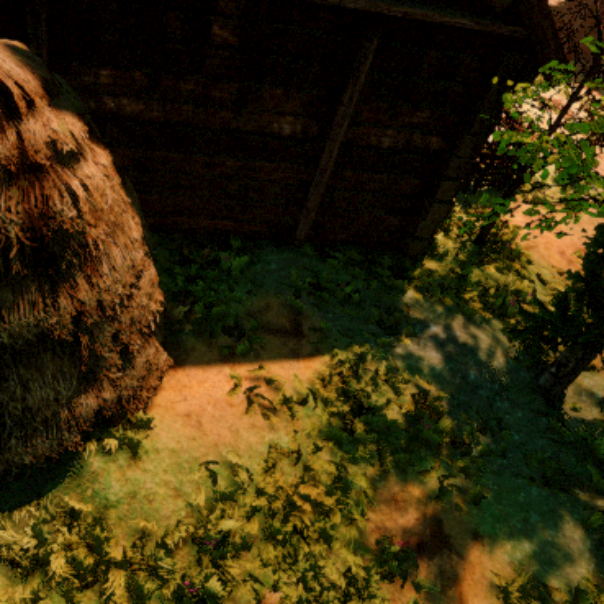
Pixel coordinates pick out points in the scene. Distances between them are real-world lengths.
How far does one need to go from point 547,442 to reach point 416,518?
261 centimetres

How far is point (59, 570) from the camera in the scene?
420 cm

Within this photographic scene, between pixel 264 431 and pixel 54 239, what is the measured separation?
323 centimetres

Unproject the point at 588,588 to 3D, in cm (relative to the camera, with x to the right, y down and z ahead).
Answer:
(291, 299, 602)

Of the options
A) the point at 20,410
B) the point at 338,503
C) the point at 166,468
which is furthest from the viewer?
the point at 338,503

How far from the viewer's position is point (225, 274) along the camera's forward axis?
7635mm

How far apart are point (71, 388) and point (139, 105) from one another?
4.08 m

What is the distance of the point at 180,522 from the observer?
4.85 metres

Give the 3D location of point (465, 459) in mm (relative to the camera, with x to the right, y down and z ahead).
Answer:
(1941, 1937, 6861)

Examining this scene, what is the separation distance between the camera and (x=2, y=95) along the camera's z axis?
340 cm

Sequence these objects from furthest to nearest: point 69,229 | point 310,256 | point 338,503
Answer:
1. point 310,256
2. point 338,503
3. point 69,229

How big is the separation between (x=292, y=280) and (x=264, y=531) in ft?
12.5

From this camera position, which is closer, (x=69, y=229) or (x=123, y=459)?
(x=69, y=229)

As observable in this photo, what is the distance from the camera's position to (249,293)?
293 inches

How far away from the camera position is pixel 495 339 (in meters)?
8.69

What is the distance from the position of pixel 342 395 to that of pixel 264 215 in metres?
3.20

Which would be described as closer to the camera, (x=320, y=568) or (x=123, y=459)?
(x=123, y=459)

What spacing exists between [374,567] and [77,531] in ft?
9.71

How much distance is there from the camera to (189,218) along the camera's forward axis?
808cm

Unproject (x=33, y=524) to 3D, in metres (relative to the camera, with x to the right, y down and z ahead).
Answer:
(-2.37, 1.97, 4.31)

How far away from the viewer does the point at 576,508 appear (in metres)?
6.78

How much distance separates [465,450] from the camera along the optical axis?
22.5ft

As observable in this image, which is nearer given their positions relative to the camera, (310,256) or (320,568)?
(320,568)
